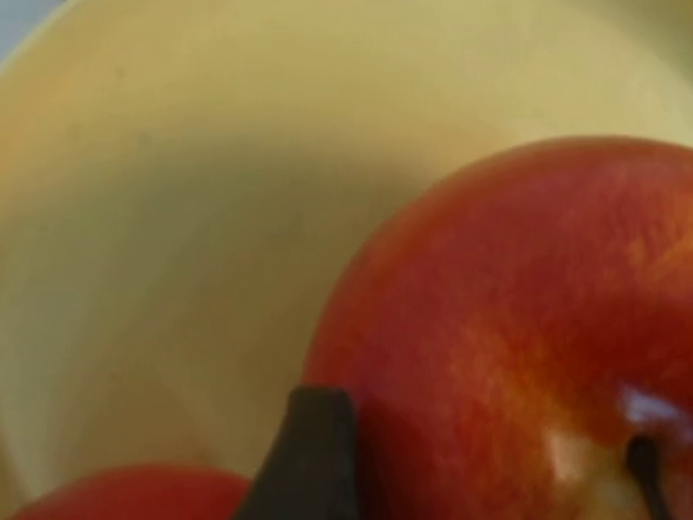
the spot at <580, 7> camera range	19 centimetres
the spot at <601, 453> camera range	10 centimetres
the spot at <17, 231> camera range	19 centimetres
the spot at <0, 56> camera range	19 centimetres
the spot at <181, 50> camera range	18 centimetres
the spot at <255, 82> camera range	19 centimetres
